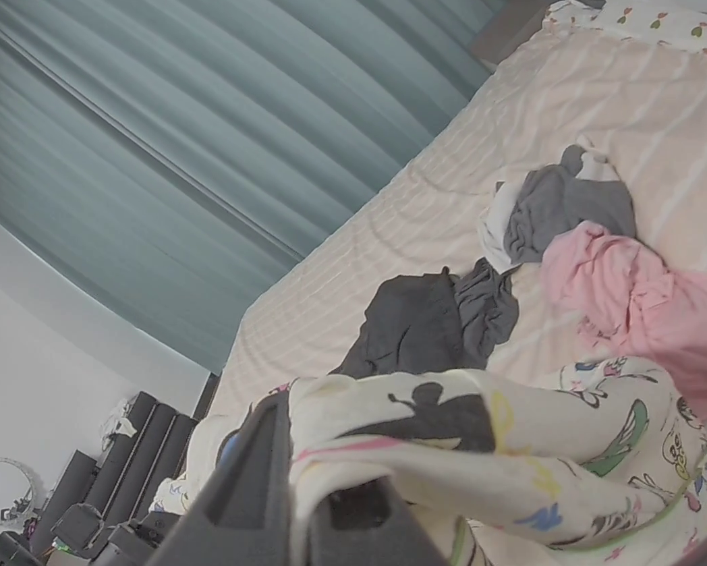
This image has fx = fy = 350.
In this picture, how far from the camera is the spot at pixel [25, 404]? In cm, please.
189.8

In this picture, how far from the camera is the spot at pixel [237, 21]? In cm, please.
112.0

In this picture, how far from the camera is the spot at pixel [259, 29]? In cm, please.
114.7

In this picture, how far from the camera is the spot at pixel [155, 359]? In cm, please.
263.2

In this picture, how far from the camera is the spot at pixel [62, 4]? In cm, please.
95.0

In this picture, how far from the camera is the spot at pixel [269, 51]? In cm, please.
121.3

